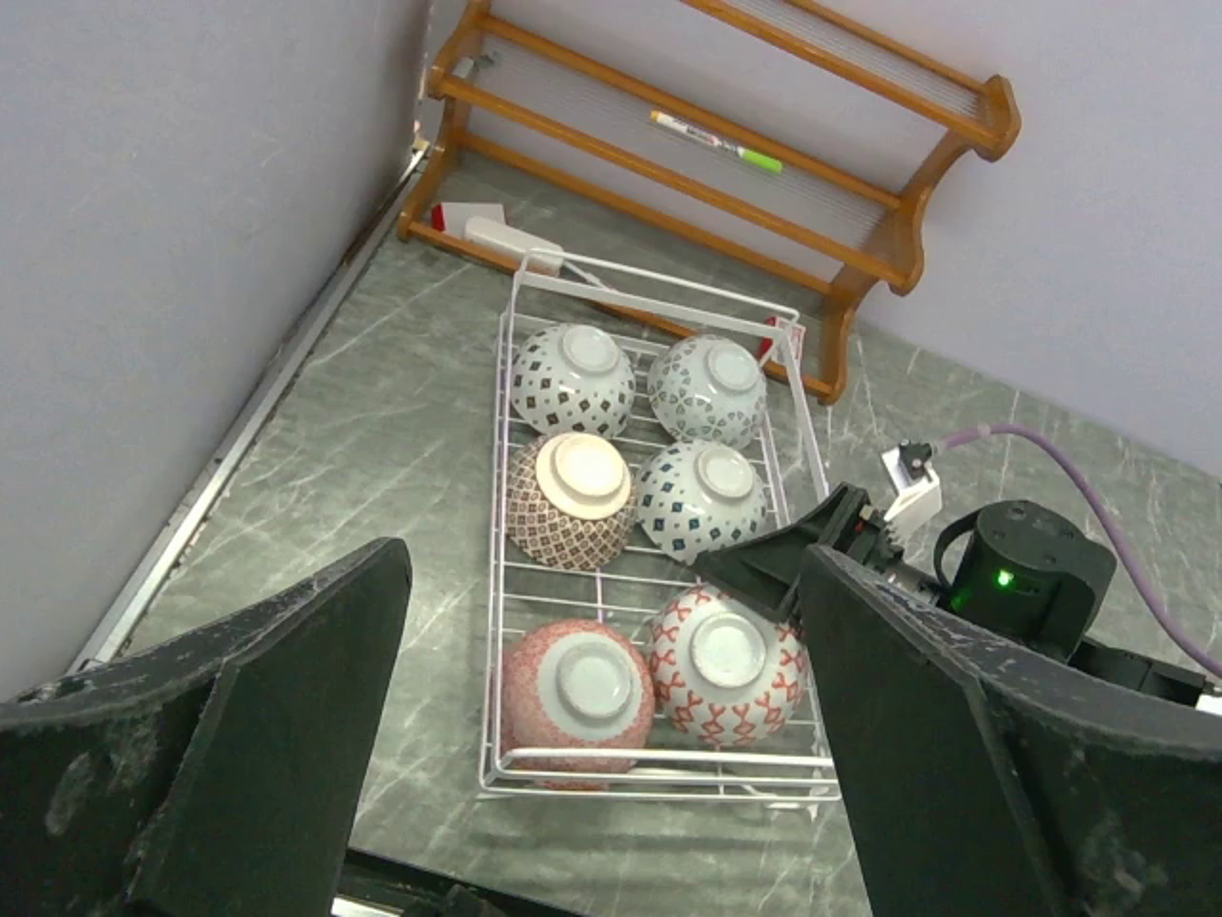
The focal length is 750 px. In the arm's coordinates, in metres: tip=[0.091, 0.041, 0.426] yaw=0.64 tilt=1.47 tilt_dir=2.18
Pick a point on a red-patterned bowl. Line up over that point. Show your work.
Red-patterned bowl: at (728, 669)
Spot straight below the gripper: (402, 838)
Gap right in the image: about 0.186 m
Gap up in the image: about 0.099 m
Image right, in the arm's axes = (cos(yaw), sin(yaw)) = (cos(0.64), sin(0.64)) = (0.802, 0.597)
Image up, in the arm's axes = (-sin(yaw), cos(yaw)) = (-0.597, 0.802)
Move = gap right * image right + gap up * image up = 0.186 * (0.802, 0.597) + 0.099 * (-0.597, 0.802) = (0.090, 0.190) m
New position = tip + move = (0.091, 0.041) + (0.090, 0.190) = (0.181, 0.231) m
Distance to move = sqrt(0.090^2 + 0.190^2) = 0.210 m
Lined up already (within 0.02 m)? 0.210 >= 0.02, so no
